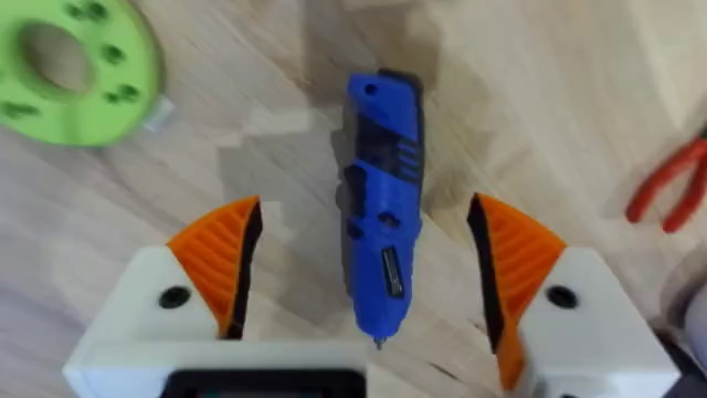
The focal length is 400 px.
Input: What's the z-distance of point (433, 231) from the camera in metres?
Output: Depth: 0.318m.
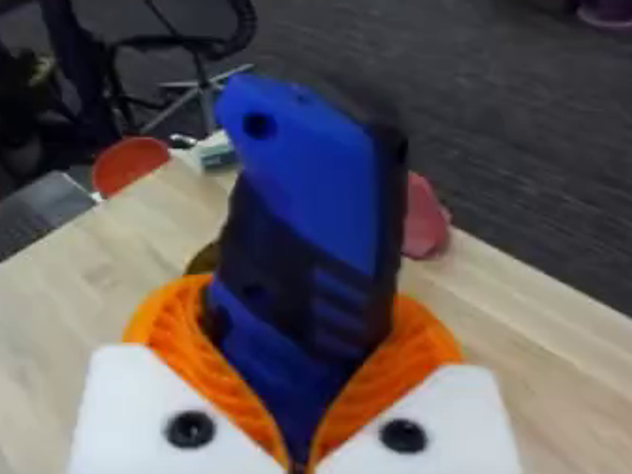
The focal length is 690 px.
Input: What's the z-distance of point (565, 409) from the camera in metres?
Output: Depth: 0.645m.
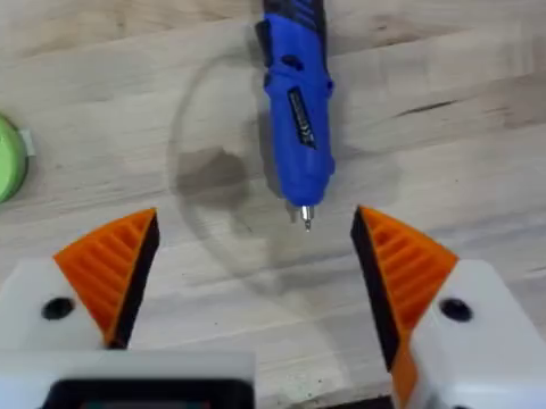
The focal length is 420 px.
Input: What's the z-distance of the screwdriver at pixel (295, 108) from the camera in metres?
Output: Depth: 0.320m.
